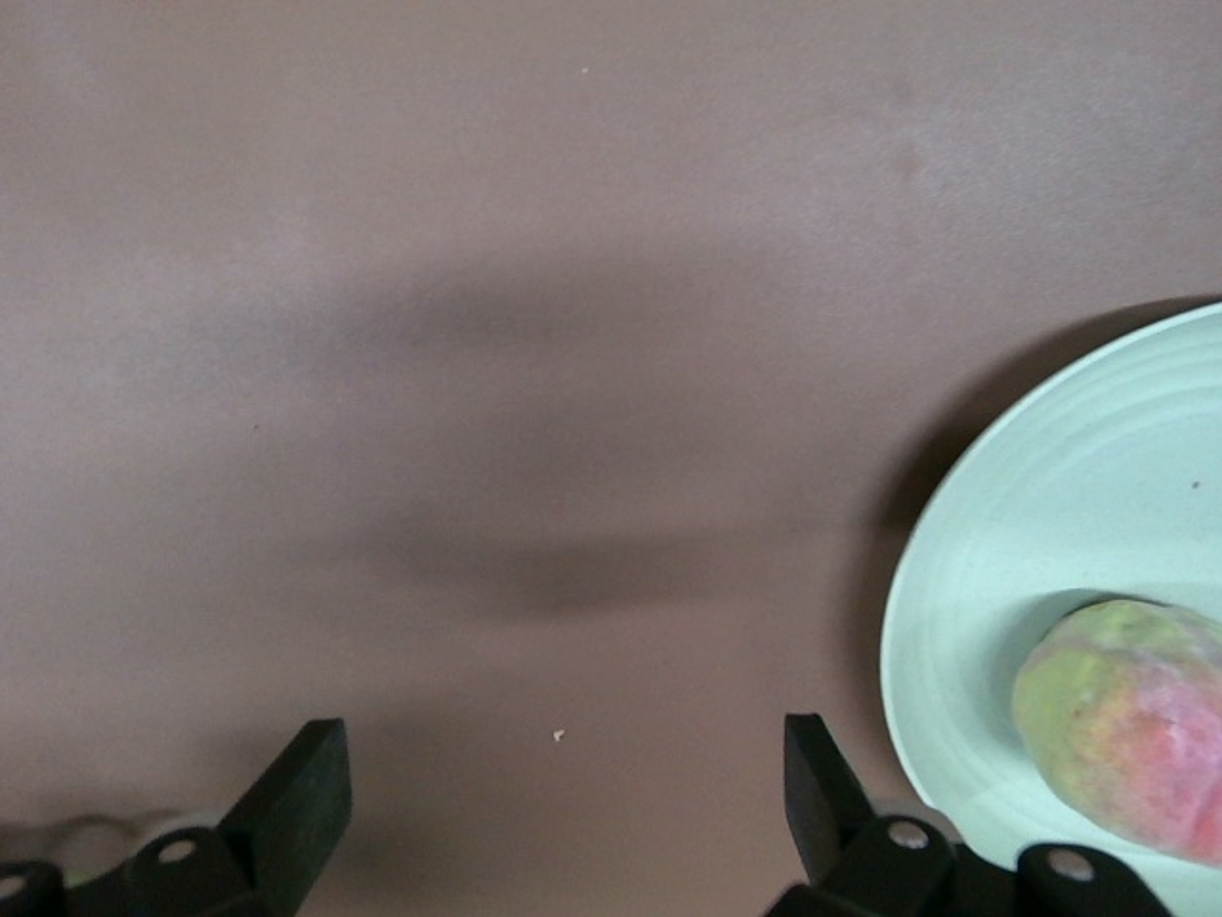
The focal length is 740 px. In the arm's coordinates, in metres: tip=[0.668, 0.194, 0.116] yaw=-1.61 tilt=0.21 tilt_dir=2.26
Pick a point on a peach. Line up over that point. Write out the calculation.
Peach: at (1131, 723)
Spot straight below the gripper: (632, 541)
Error right in the image ~ 0.152 m
Error up in the image ~ -0.030 m
Image right, in the arm's axes = (cos(yaw), sin(yaw)) = (cos(-1.61), sin(-1.61)) = (-0.039, -0.999)
Image up, in the arm's axes = (-sin(yaw), cos(yaw)) = (0.999, -0.039)
Move = error right * image right + error up * image up = 0.152 * (-0.039, -0.999) + (-0.030) * (0.999, -0.039) = (-0.036, -0.151) m
Target = tip + move = (0.668, 0.194) + (-0.036, -0.151) = (0.632, 0.043) m
Length of the move = sqrt((-0.036)**2 + (-0.151)**2) = 0.155 m
Lined up to begin with (within 0.02 m)? 0.155 >= 0.02, so no
